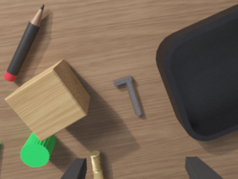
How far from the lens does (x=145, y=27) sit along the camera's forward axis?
21.7cm

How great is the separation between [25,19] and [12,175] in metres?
0.195

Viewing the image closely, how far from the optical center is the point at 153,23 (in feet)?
0.709

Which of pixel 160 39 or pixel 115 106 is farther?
pixel 115 106

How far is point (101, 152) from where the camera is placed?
0.860 ft

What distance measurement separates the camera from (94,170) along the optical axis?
254mm

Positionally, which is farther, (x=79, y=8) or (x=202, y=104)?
(x=202, y=104)

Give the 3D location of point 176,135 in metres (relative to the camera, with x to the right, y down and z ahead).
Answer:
(0.075, 0.060, 0.262)

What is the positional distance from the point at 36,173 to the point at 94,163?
0.083 metres

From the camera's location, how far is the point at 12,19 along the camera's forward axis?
205 mm

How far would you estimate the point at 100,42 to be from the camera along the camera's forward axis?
8.59 inches

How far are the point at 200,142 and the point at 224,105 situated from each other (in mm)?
58

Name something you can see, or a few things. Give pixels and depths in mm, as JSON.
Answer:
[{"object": "bolt", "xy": [96, 165], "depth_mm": 250}, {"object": "block", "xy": [50, 100], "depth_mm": 180}, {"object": "hex key", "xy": [130, 92], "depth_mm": 231}, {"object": "pen", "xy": [24, 46], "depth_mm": 204}, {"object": "cap", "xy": [37, 151], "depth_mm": 219}, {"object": "tray", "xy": [203, 74], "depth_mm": 235}]

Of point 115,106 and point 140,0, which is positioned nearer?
point 140,0

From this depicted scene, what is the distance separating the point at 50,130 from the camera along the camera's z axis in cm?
19.0

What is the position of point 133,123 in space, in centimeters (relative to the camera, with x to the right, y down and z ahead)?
(1.8, 4.3, 25.2)

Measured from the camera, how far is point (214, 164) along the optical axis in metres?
0.282

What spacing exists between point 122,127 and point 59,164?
0.314 feet
